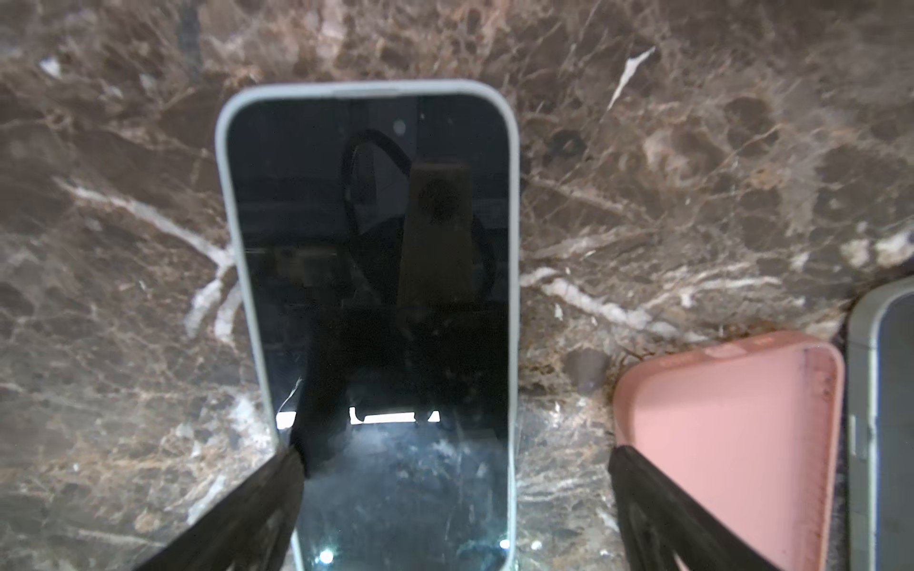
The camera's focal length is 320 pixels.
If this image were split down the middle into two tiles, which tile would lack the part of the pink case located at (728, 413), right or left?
Left.
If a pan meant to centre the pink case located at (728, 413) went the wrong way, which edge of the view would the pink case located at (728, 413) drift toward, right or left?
Right.
